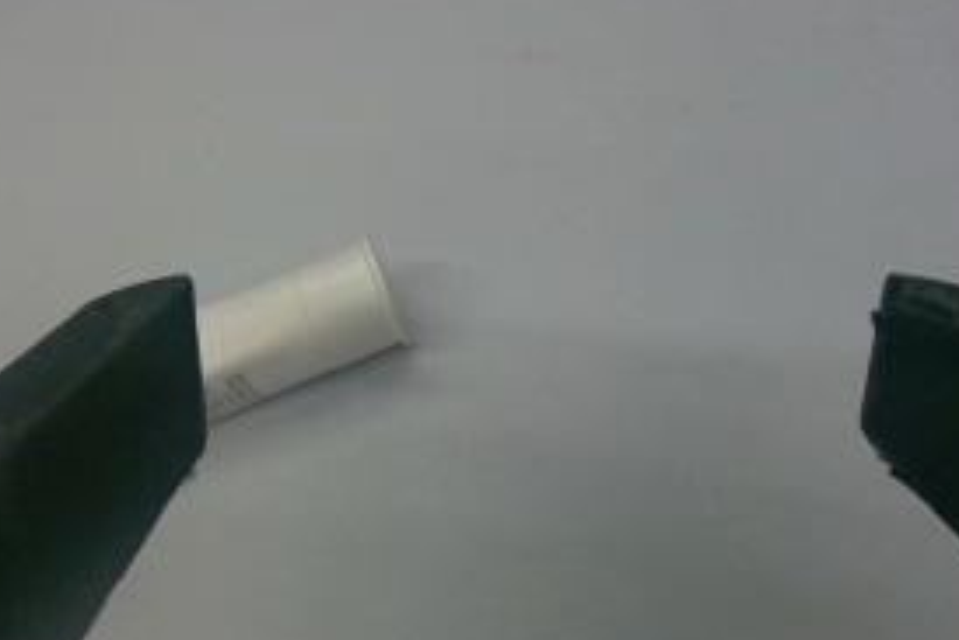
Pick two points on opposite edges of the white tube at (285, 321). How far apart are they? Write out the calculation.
Real size ~ 2.2 cm
Edges: (270, 281), (307, 375)
Size in the image = sqrt((307 - 270)**2 + (375 - 281)**2) = 101 px
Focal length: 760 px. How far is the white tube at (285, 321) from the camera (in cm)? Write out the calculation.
Distance from the camera = focal length * real size / size in the image = 760 * 2.2 / 101 = 16.6 cm
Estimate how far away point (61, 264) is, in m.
0.21
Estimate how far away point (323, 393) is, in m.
0.18
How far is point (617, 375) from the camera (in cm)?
16.8
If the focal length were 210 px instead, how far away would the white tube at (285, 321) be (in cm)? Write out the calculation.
Distance from the camera = focal length * real size / size in the image = 210 * 2.2 / 101 = 4.6 cm
